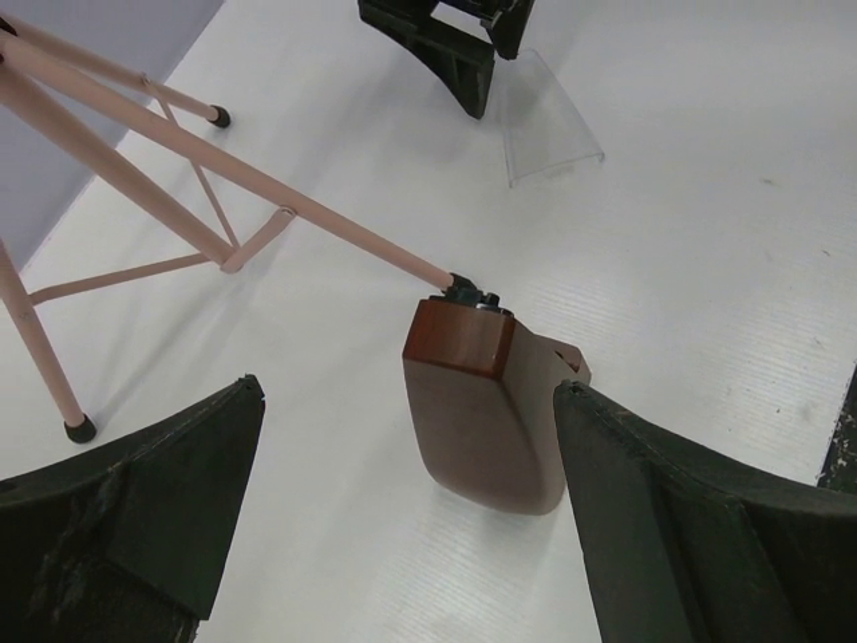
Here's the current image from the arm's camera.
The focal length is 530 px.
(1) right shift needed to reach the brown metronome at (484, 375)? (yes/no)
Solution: yes
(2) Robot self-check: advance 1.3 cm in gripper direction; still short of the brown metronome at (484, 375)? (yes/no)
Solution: yes
